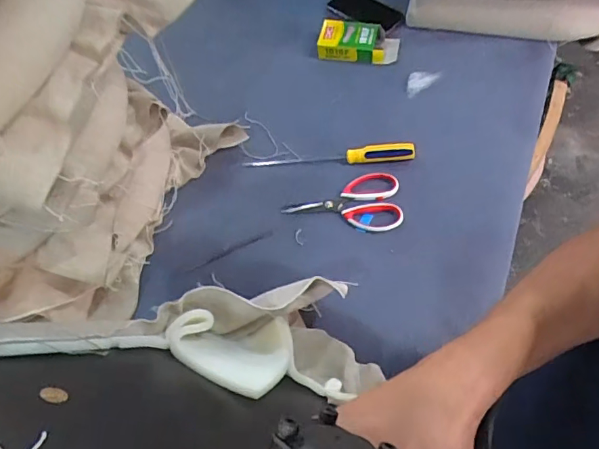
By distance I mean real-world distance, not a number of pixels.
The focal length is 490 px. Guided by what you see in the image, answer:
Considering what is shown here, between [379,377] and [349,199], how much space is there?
0.29 metres

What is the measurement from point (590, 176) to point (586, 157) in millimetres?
80

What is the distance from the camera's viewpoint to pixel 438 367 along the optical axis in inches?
10.14

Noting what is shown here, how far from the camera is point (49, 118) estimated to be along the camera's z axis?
0.53m

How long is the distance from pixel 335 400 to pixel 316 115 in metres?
0.64

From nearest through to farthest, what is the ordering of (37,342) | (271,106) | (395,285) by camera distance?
(37,342) < (395,285) < (271,106)

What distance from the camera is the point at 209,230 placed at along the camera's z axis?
2.666ft

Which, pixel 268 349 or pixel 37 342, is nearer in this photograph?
pixel 37 342

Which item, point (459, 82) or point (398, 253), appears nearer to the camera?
point (398, 253)

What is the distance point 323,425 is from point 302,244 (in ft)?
1.85

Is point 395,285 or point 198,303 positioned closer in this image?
point 198,303

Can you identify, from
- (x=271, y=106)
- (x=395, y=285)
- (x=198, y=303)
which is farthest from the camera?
(x=271, y=106)

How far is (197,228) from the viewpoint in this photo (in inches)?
32.20

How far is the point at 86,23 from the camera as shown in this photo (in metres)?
0.60

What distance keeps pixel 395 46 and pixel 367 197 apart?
1.143 ft

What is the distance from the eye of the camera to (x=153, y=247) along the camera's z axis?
79.4 cm

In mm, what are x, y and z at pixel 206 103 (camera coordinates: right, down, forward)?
(-227, -295, 1211)

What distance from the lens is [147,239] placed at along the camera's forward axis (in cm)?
80.1

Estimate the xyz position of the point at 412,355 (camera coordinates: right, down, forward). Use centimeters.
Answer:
(15.9, 18.4, 67.3)

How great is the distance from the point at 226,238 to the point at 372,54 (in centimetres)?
45.1

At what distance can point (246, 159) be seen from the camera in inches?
33.85

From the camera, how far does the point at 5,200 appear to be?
1.637 feet

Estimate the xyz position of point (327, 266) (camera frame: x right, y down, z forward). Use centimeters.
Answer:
(4.3, 6.4, 73.9)
